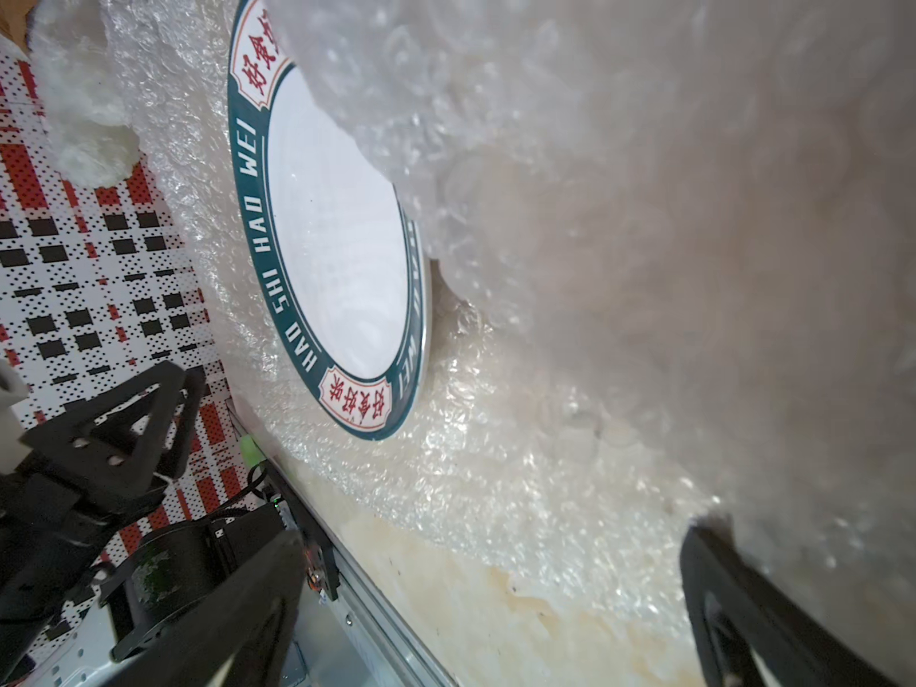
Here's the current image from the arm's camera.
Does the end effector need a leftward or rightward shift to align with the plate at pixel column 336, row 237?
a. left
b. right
a.
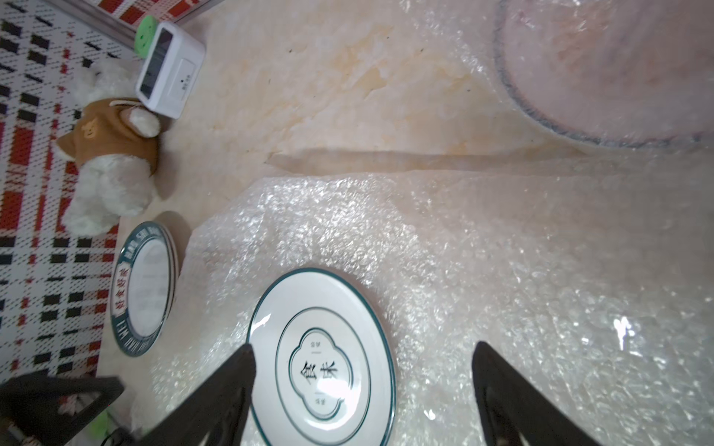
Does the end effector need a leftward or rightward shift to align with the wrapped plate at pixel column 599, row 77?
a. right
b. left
a.
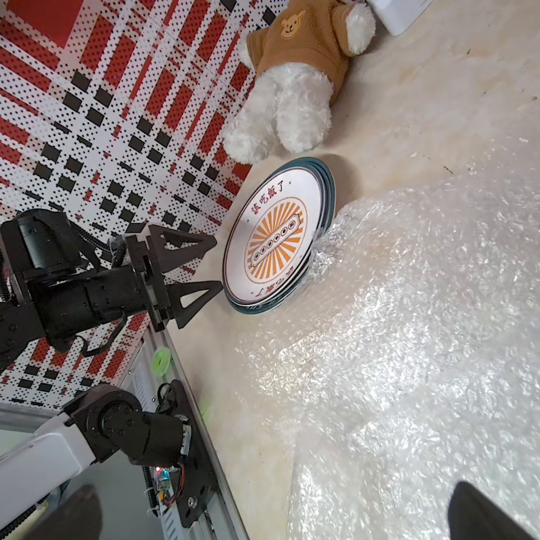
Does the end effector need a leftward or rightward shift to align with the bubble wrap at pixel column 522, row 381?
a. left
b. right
b.
